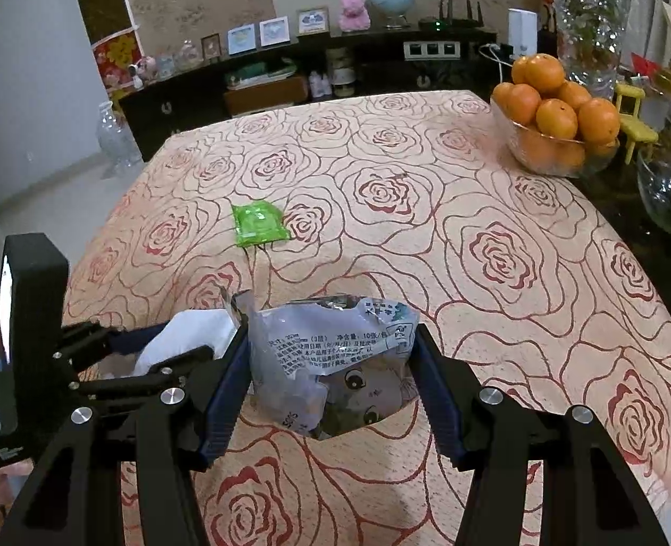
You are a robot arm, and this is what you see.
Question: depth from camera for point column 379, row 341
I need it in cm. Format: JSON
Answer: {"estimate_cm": 11}

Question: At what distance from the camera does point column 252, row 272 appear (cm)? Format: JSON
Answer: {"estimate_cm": 29}

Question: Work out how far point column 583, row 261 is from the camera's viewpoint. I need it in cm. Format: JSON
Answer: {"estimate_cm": 24}

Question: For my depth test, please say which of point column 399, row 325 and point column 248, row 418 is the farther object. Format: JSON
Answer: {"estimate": "point column 248, row 418"}

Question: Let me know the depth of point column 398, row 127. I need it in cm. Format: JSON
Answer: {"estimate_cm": 45}

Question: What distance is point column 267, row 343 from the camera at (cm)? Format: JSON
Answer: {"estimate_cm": 11}

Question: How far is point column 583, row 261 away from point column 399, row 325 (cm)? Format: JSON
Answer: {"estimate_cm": 24}

